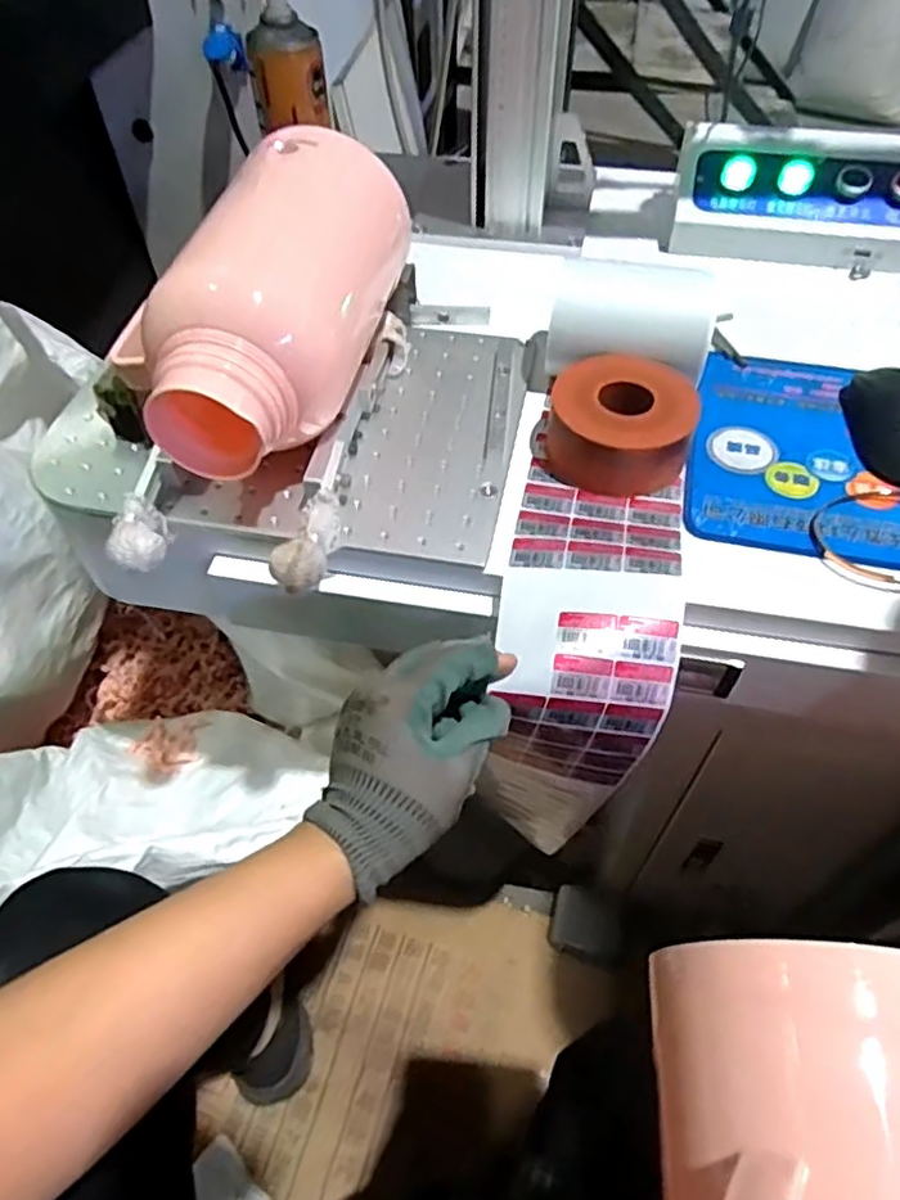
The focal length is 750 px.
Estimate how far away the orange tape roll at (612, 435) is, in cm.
51.6
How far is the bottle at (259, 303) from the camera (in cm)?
50.2
